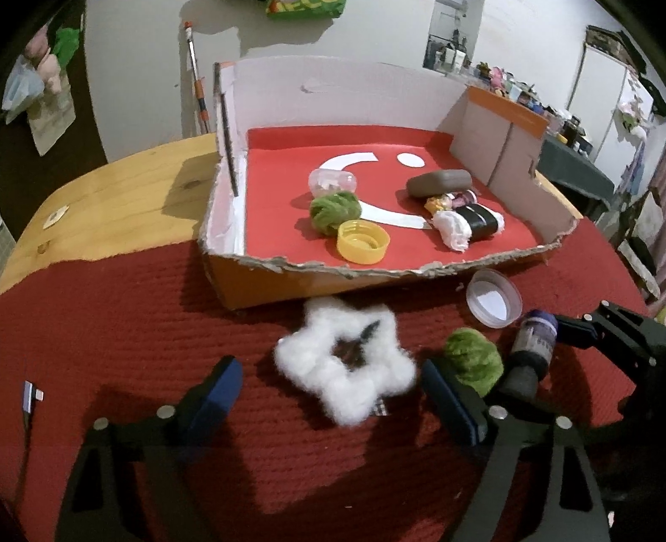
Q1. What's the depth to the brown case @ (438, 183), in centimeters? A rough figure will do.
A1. about 18 centimeters

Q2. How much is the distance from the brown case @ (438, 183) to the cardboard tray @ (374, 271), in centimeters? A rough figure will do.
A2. about 12 centimeters

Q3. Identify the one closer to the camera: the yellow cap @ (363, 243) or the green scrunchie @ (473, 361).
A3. the green scrunchie

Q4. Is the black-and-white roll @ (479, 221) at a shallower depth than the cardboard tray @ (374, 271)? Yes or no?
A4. no

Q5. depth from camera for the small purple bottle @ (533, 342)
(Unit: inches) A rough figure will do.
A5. about 4 inches

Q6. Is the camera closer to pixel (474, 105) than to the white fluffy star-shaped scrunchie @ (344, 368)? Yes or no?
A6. no

